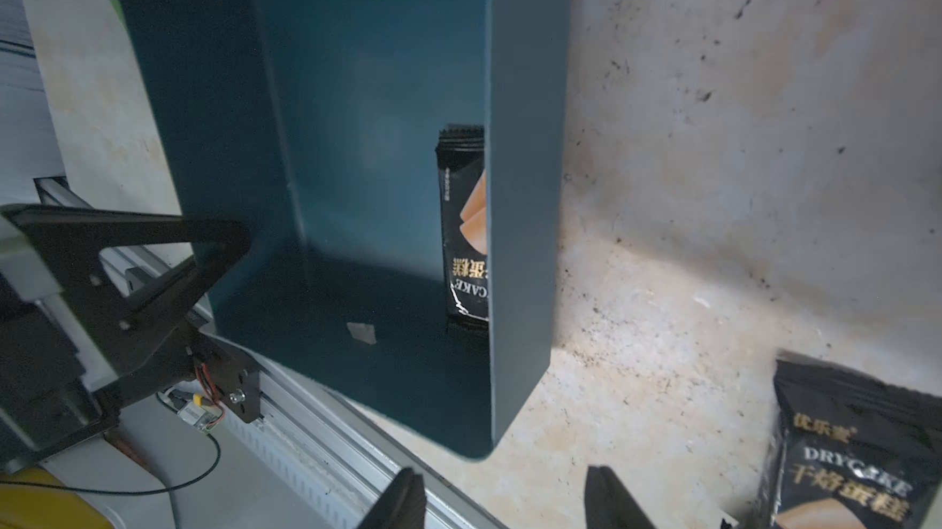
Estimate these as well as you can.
For the next grasp on the black foil cookie packet at <868, 444>, shift left or shift right? Use a full sentence.
To center on the black foil cookie packet at <868, 444>, the arm must translate right.
How far past the fingertips, in the pointing direction, is the black foil cookie packet at <868, 444>? Use a full sentence.
To be level with the black foil cookie packet at <868, 444>, the gripper must still advance 0.020 m.
